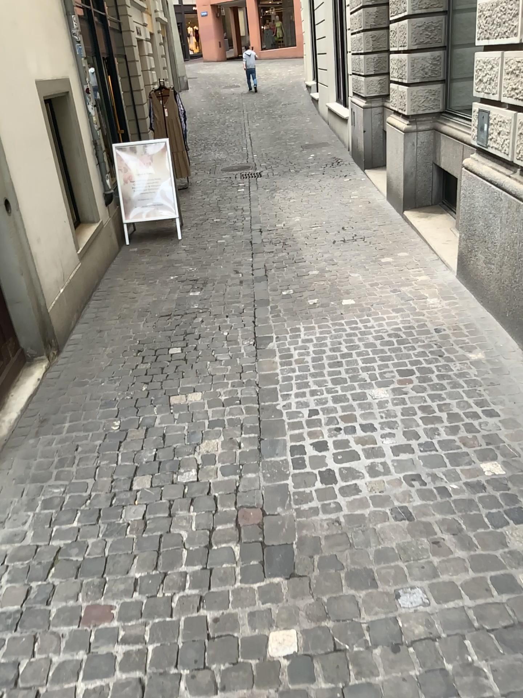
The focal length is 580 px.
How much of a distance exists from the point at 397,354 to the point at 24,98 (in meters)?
3.02

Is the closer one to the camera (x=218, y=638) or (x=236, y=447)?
(x=218, y=638)

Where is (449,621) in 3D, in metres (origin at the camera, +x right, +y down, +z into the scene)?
(0.60, 0.88, 1.83)

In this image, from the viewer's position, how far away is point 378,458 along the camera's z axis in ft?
8.72

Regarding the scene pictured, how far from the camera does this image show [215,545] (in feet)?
7.43

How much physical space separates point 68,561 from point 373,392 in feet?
5.79

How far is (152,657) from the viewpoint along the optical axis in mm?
1825

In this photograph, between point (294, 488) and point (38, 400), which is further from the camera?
point (38, 400)

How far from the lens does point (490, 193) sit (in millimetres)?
3781

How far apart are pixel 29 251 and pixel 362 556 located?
9.00 ft

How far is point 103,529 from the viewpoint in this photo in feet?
7.82

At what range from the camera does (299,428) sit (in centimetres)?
295

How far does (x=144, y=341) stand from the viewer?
4.16 m

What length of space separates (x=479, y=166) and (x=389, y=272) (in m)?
1.27

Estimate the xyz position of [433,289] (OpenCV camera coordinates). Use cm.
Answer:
(135, -41, 452)

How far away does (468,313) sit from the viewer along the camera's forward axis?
4.05 meters

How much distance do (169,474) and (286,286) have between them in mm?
2512

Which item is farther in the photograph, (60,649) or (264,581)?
(264,581)

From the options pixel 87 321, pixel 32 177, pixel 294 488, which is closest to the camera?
pixel 294 488

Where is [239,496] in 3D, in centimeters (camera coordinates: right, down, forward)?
(-9, 67, 252)

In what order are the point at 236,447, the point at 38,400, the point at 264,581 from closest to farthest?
the point at 264,581
the point at 236,447
the point at 38,400

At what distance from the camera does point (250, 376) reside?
3523mm

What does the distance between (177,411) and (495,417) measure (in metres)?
1.66
